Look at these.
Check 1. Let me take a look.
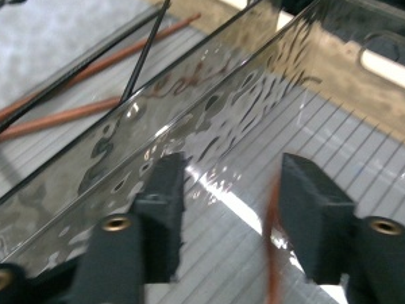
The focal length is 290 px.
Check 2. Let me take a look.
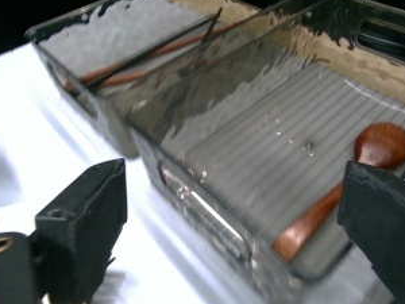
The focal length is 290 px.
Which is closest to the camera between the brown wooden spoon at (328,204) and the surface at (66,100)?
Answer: the brown wooden spoon at (328,204)
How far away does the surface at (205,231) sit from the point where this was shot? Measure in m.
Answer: about 0.20m
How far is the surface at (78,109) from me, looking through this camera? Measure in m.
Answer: about 0.31m
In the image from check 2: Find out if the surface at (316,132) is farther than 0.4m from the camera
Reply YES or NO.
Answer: NO
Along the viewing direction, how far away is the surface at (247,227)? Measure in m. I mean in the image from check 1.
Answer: about 0.19m
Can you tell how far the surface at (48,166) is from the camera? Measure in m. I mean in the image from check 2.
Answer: about 0.28m
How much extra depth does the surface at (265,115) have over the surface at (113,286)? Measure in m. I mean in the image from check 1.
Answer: about 0.18m
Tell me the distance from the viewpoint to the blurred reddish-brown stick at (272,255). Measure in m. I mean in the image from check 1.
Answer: about 0.18m
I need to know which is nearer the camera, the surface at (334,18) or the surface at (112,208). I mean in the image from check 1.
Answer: the surface at (112,208)
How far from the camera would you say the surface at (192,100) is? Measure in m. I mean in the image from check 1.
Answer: about 0.20m
